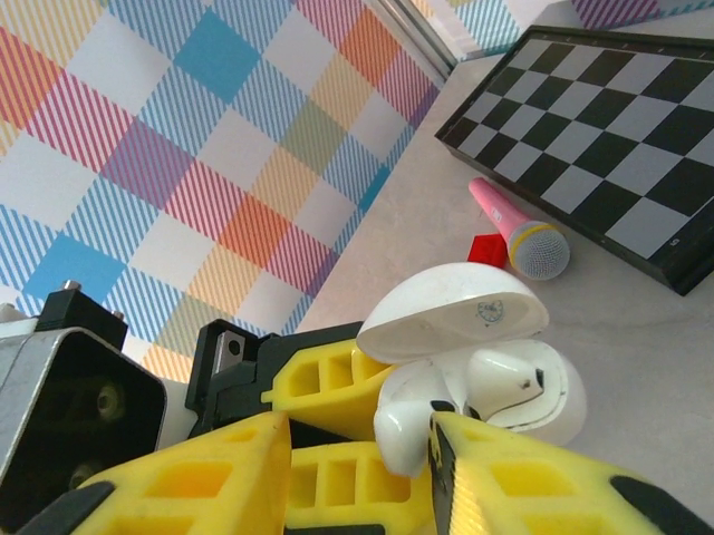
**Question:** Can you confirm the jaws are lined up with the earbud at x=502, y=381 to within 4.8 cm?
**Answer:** Yep.

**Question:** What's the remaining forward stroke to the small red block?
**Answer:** 34.6 cm.

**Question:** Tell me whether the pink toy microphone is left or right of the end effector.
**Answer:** Right.

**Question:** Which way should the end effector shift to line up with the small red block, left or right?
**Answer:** Right.

